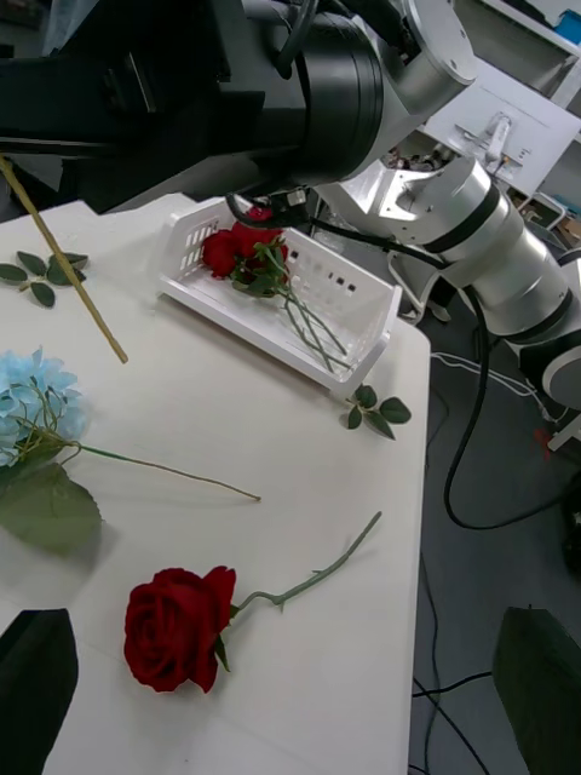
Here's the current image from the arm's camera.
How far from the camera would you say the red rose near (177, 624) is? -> approx. 13.2in
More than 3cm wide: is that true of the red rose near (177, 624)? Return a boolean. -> true
